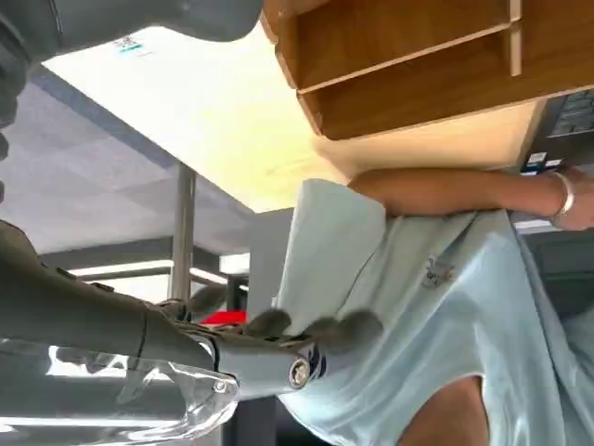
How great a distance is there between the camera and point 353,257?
0.492 meters

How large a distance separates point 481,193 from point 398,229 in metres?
0.109

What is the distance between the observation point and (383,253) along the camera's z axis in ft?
1.639

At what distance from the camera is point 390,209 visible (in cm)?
53.2

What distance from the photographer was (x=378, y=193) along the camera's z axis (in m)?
0.534

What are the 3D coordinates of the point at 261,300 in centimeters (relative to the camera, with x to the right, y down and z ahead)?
(-10.3, 22.1, 114.2)

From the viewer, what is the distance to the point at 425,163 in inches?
21.93

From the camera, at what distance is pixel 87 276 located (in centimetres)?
316.4

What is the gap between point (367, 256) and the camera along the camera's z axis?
1.631 ft

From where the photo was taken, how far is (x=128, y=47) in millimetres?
318

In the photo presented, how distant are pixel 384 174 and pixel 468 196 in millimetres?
107

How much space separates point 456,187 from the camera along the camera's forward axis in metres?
0.518

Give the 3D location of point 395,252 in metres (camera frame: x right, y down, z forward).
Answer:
(0.120, 0.036, 0.498)

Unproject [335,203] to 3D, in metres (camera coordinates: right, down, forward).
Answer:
(0.046, -0.024, 0.495)
